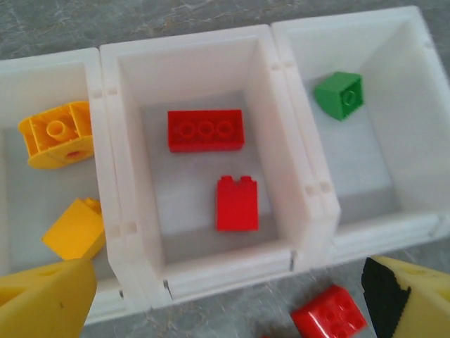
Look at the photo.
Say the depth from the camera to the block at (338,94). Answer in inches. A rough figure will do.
About 10 in
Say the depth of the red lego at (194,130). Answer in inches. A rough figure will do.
About 9 in
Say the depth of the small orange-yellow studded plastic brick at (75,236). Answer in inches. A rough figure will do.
About 8 in
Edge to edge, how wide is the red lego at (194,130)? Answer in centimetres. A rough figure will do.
About 3 cm
